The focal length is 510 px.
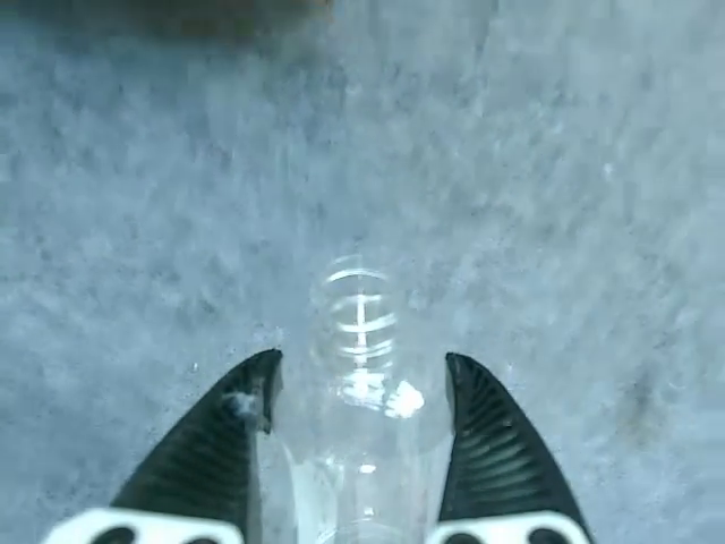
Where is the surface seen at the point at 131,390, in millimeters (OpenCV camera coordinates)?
(-88, 42, 185)

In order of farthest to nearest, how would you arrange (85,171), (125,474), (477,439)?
(125,474) > (85,171) > (477,439)

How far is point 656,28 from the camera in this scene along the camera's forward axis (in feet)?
0.554

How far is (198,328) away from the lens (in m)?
0.181

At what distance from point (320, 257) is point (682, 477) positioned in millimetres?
178

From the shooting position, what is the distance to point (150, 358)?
18.3 centimetres

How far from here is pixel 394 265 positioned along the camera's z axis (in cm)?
18.2

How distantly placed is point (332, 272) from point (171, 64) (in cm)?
8.3

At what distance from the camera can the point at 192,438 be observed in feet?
0.295

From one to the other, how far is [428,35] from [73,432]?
0.186m

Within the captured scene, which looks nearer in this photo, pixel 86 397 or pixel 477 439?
pixel 477 439

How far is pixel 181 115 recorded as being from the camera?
163mm

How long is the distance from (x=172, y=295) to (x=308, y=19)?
0.333 ft

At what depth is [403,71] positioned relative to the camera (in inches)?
6.52

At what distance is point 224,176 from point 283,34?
0.159 ft

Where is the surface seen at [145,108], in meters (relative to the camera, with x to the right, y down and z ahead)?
(-0.073, -0.052, 0.162)

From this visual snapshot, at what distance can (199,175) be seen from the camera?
0.168 metres

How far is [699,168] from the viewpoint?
7.17 inches

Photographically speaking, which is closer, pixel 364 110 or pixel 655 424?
pixel 364 110

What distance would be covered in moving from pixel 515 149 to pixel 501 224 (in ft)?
0.087

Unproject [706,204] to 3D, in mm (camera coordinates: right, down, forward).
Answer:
(120, -25, 186)

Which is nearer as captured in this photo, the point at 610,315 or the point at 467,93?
the point at 467,93

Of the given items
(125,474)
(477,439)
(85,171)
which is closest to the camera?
(477,439)
